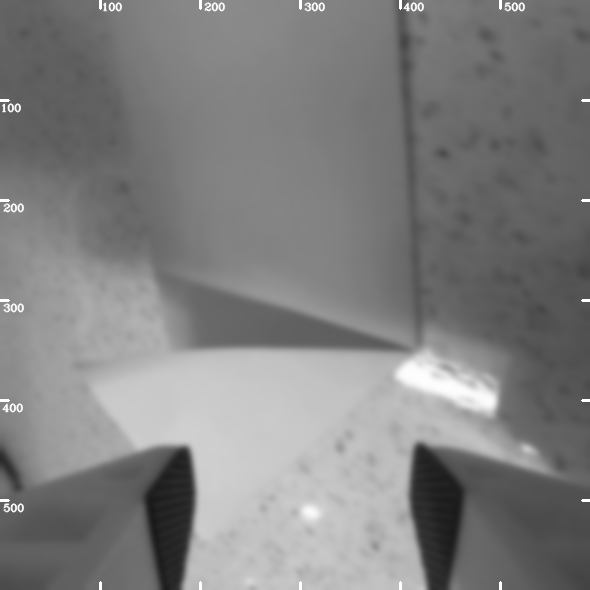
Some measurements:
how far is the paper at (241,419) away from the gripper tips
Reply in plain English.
The paper at (241,419) is located 6.7 cm from the end effector's fingertips.
